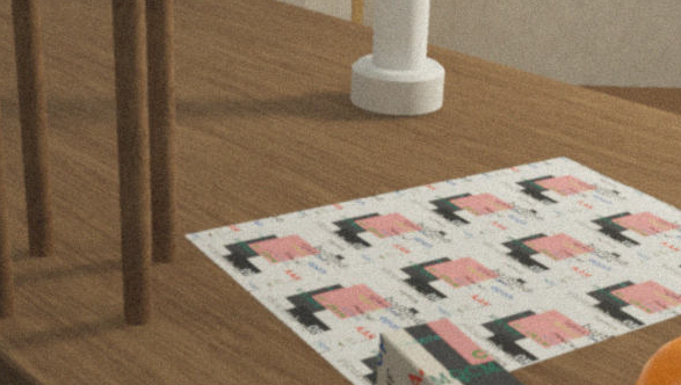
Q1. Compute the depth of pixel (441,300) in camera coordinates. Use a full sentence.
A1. Pixel (441,300) is at a depth of 0.582m.

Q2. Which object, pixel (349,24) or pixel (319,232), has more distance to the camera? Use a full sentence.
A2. Between pixel (349,24) and pixel (319,232), the greater distance from the camera belongs to pixel (349,24).

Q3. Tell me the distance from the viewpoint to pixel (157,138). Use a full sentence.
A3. Pixel (157,138) lies at roughly 0.586m from the camera.

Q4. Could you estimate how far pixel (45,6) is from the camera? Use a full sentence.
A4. From where the picture was taken, pixel (45,6) is about 1.173m away.

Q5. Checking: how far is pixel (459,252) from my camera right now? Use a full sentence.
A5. Pixel (459,252) has a depth from the camera of 0.639m.

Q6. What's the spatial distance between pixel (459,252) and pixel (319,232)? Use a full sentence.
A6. The direct distance between pixel (459,252) and pixel (319,232) works out to 0.084m.

